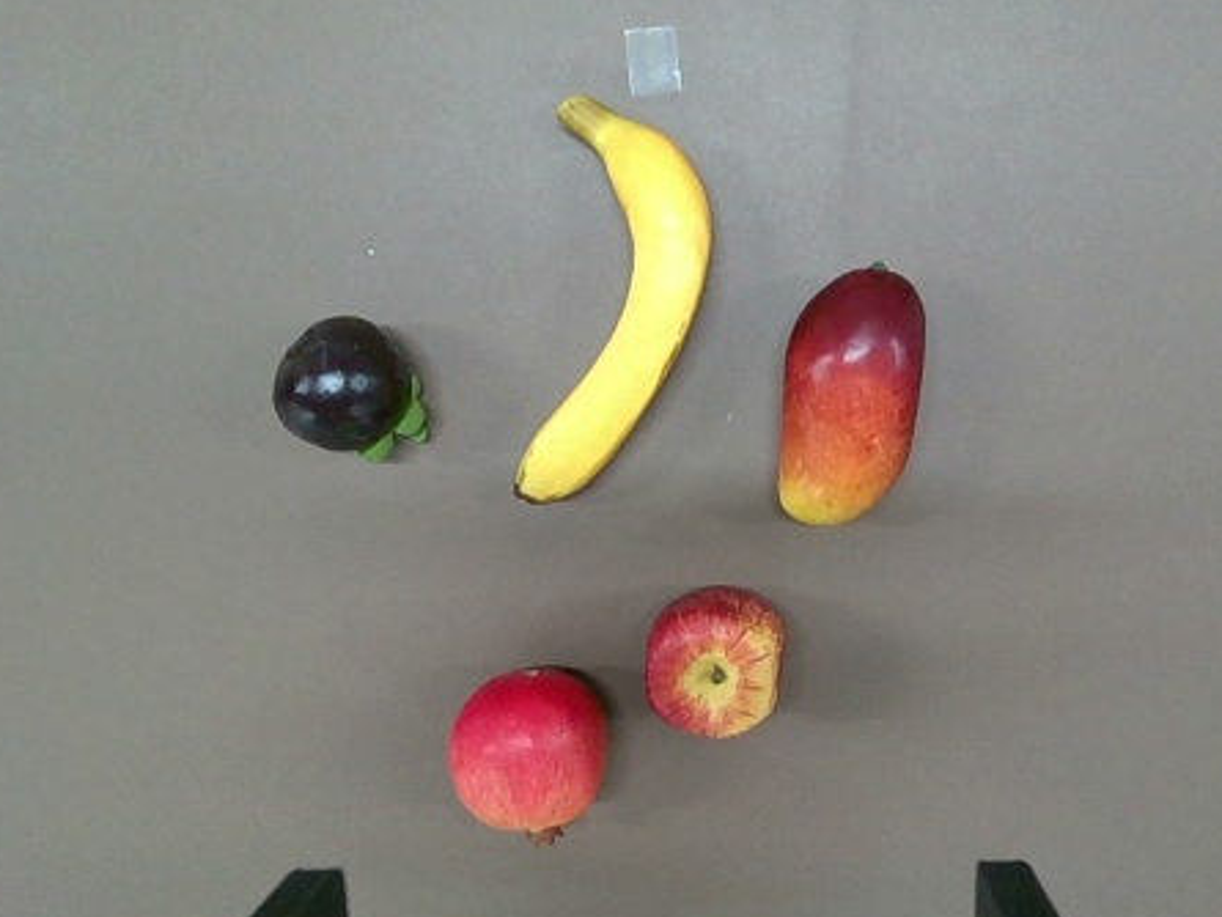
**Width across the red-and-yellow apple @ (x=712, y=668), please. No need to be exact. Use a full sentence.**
The red-and-yellow apple @ (x=712, y=668) is roughly 6 cm across.

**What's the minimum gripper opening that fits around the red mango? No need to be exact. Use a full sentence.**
To fit around the red mango, the fingers should spread 6 cm.

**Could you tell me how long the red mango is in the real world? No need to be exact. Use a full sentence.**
The estimate for the length of the red mango is 11 cm.

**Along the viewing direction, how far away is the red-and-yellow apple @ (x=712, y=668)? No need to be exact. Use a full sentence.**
Seen from the camera, the red-and-yellow apple @ (x=712, y=668) lies at a depth of 50 cm.

